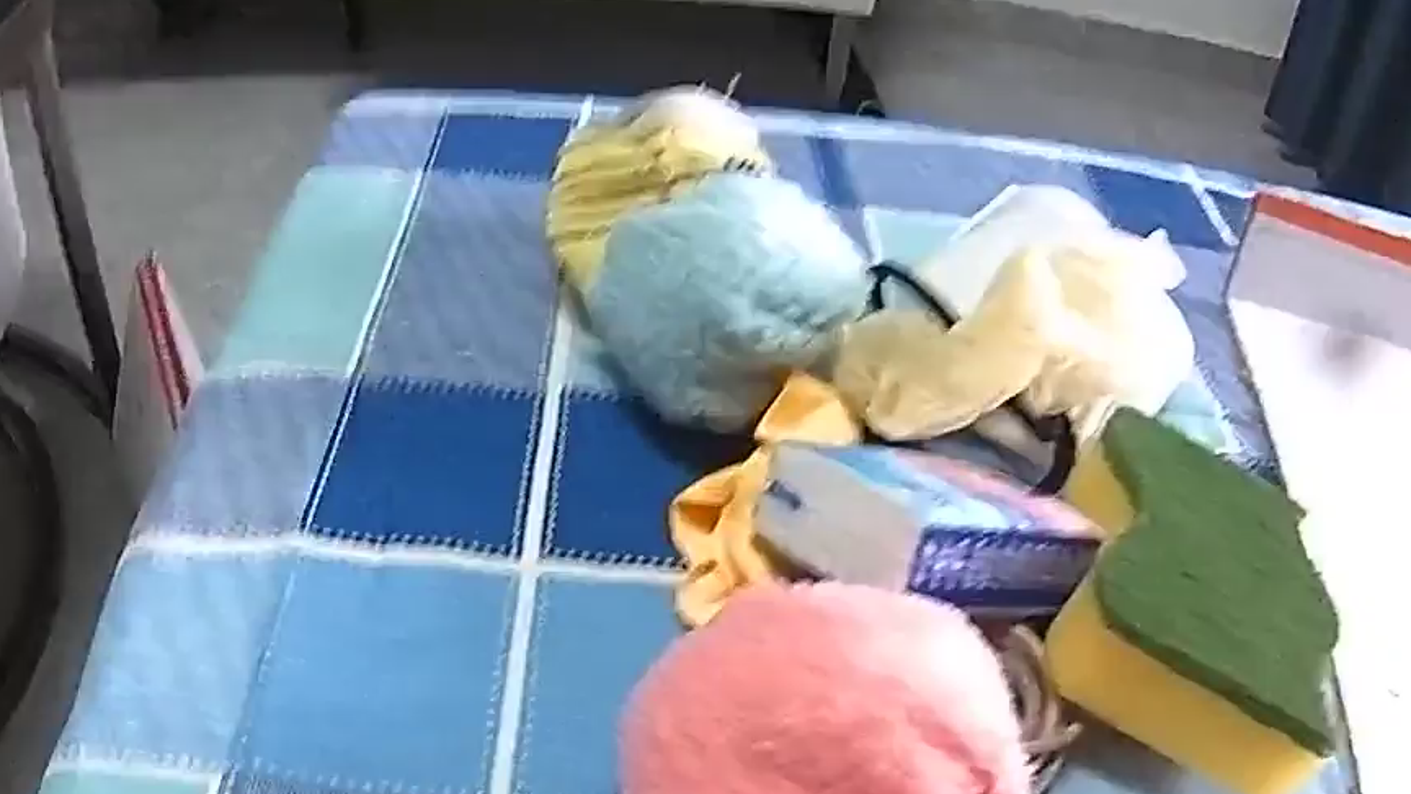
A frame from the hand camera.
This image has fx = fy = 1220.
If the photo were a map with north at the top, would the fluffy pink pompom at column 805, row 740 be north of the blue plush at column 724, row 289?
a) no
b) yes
a)
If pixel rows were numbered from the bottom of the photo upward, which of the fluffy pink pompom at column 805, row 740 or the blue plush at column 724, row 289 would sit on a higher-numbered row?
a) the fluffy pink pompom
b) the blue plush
b)
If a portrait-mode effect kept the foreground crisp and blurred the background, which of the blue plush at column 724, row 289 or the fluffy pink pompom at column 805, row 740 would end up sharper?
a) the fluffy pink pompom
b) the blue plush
a)
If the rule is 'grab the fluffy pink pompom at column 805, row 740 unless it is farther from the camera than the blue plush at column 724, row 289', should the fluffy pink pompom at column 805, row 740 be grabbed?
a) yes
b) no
a)
